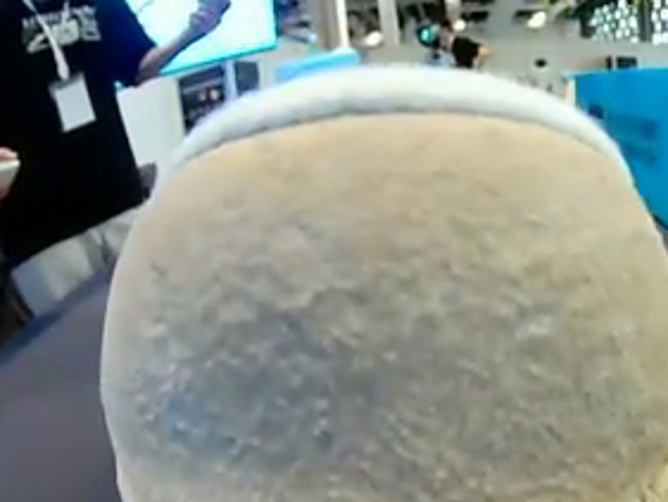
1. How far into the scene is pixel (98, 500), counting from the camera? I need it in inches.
7.0
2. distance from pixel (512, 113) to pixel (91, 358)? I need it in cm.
35.7
